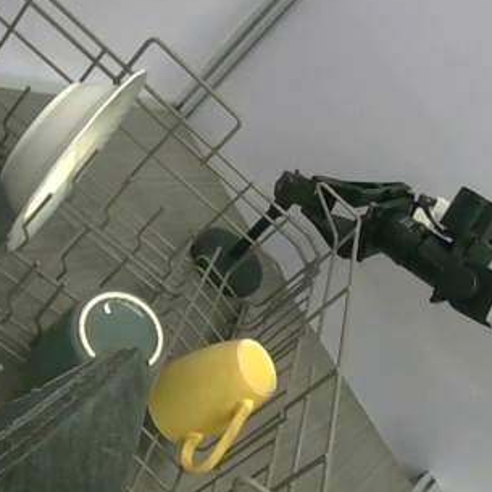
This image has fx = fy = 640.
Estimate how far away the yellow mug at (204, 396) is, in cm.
58.9
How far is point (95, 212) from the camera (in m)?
0.75
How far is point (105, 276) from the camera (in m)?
0.70
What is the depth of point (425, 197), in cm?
80.7
